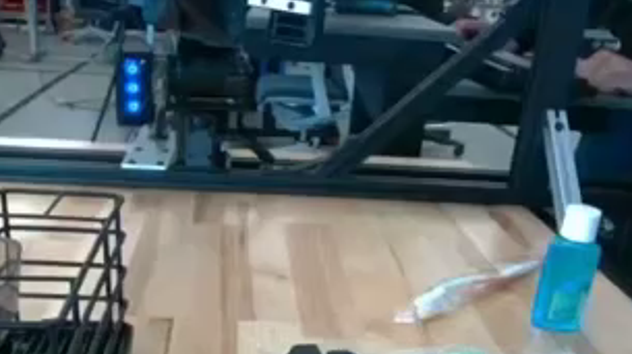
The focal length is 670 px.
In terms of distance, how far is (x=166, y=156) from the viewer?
0.741 metres

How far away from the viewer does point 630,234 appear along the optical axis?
32.80 inches

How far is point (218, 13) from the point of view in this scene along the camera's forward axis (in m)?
0.561

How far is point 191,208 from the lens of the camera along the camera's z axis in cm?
72.2

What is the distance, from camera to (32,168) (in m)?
0.755
